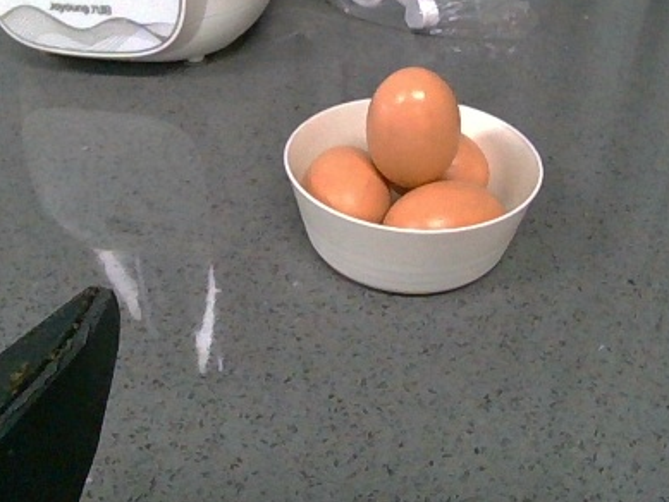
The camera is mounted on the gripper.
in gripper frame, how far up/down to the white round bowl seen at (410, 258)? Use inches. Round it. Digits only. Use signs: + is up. -4
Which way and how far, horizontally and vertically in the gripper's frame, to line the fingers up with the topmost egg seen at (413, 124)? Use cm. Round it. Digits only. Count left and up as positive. -3, -7
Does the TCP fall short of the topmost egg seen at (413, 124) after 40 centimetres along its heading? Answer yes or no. No.
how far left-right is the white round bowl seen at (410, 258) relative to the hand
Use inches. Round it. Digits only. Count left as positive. -1
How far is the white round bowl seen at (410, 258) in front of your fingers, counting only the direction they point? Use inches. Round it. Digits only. 6
